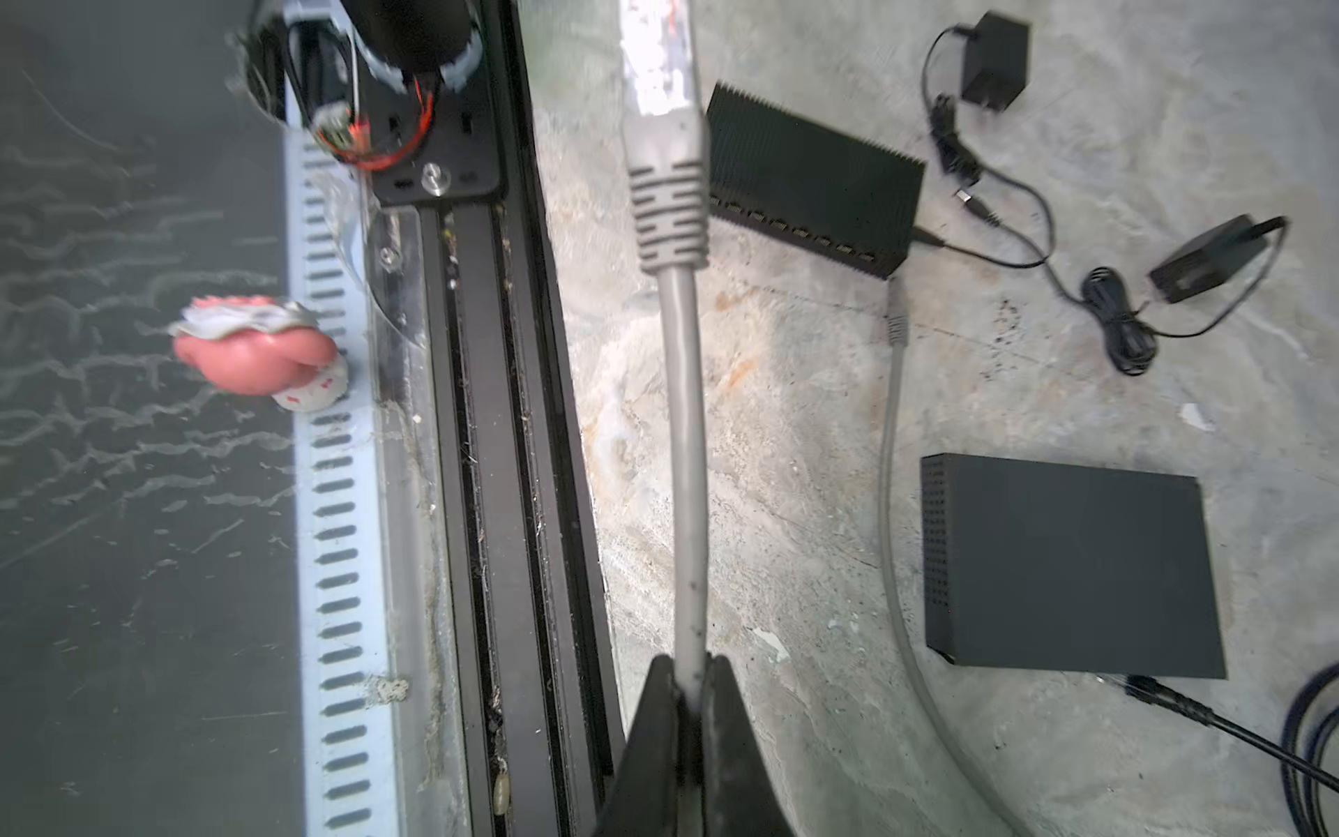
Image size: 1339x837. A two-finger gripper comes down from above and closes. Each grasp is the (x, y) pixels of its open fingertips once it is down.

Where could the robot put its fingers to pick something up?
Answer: [[271, 423], [280, 297]]

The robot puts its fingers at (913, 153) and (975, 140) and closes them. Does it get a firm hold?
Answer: Yes

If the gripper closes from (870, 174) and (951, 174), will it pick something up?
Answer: No

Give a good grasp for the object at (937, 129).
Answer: [[907, 156], [983, 146]]

